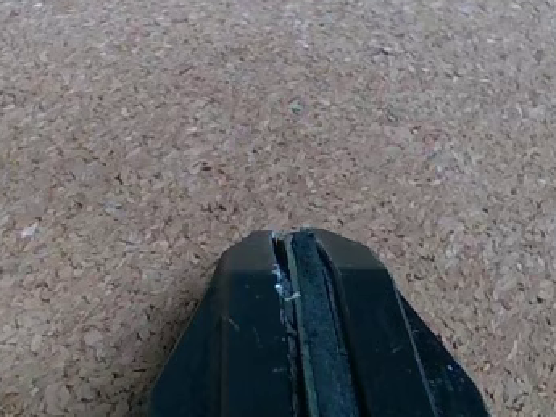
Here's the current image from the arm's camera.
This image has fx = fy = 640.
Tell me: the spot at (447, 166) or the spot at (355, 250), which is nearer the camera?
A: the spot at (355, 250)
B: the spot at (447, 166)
A
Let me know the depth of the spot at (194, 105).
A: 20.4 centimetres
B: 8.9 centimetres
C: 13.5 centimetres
C
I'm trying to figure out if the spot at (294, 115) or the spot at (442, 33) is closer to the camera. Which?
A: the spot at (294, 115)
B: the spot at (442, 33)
A
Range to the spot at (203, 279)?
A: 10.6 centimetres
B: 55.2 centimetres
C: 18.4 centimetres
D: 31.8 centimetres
A
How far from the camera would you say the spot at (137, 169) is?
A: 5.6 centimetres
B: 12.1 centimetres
B
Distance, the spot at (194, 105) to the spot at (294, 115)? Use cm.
2.1 centimetres
